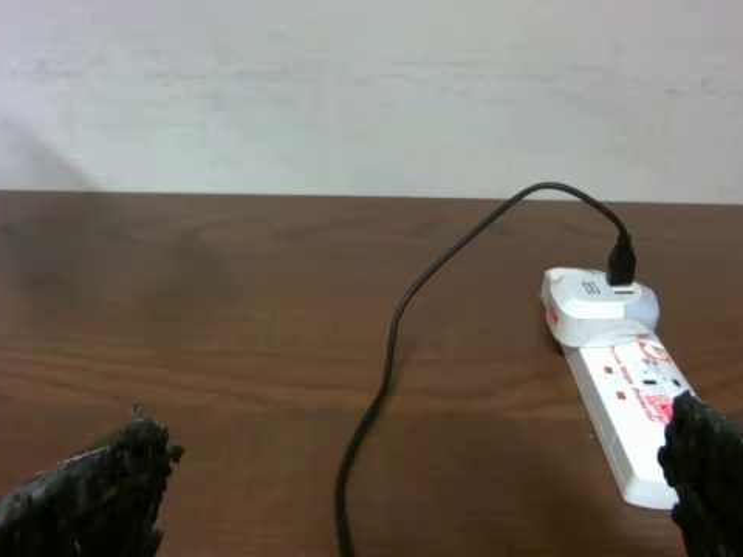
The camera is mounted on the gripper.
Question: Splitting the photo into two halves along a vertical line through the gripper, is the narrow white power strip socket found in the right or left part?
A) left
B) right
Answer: B) right

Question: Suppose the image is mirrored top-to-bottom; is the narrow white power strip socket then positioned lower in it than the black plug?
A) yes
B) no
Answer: B) no

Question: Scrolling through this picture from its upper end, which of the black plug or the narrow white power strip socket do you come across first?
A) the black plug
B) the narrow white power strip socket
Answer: A) the black plug

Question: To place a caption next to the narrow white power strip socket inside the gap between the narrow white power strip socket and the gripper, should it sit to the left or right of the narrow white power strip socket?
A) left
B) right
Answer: A) left

